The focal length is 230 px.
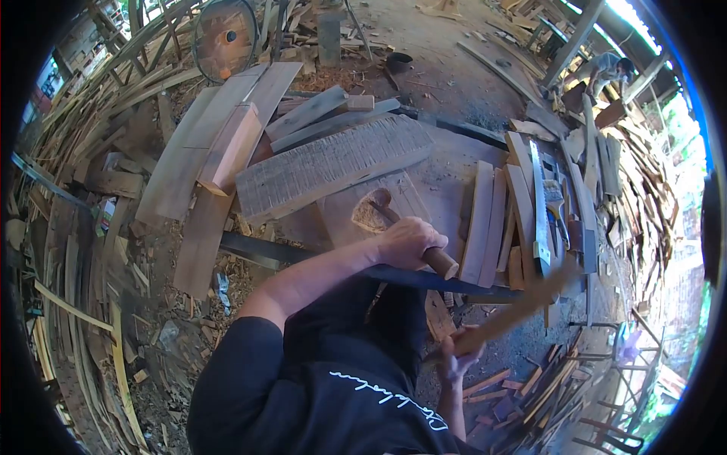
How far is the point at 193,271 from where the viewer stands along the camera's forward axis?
449mm

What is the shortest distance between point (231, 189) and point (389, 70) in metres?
1.637

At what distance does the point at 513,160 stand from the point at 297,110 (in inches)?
25.21

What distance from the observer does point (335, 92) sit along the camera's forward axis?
0.574 meters

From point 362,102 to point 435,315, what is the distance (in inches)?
38.22

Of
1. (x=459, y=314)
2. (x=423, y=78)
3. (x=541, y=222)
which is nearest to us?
(x=541, y=222)

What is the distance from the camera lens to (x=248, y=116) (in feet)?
1.556

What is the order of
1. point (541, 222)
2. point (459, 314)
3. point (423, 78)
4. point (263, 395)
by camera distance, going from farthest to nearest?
1. point (423, 78)
2. point (459, 314)
3. point (541, 222)
4. point (263, 395)

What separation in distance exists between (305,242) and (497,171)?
20.67 inches

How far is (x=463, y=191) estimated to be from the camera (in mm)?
550

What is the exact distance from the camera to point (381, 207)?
514 mm

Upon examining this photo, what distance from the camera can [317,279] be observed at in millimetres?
347

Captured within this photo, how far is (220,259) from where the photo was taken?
43.91 inches

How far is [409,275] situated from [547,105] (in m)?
2.664

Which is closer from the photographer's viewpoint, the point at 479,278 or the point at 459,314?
the point at 479,278

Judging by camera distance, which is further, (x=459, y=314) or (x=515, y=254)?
(x=459, y=314)

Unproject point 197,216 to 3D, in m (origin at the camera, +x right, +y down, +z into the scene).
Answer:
(-0.430, -0.031, 0.493)

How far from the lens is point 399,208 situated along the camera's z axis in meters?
0.519

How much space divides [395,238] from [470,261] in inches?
9.12

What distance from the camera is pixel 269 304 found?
303 millimetres

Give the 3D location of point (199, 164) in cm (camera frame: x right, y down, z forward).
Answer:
(-41.9, -16.4, 46.9)

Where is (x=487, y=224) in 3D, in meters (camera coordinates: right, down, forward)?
(0.298, -0.010, 0.508)
